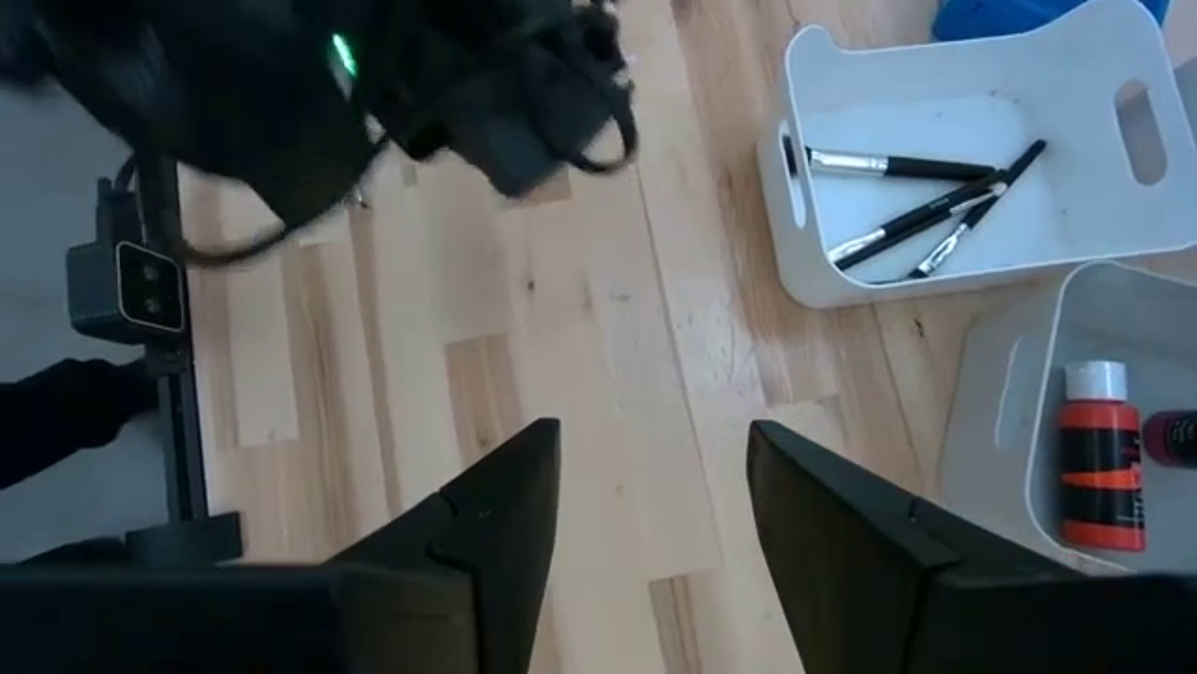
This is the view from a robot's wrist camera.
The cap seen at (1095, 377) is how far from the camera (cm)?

33.1 cm

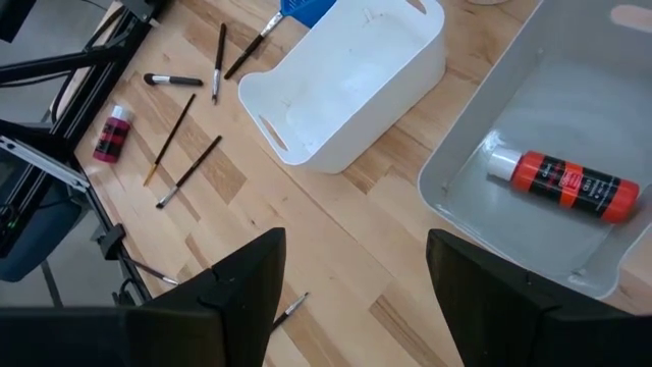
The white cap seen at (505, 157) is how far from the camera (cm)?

28.1 cm

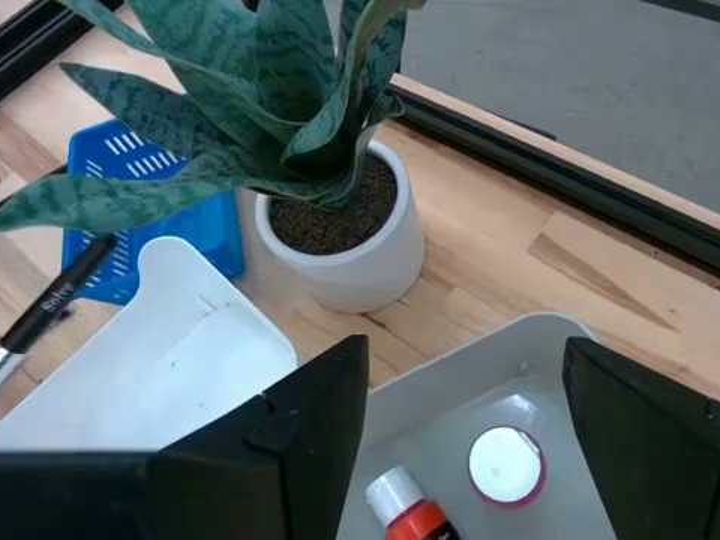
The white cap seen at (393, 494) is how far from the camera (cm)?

25.2 cm

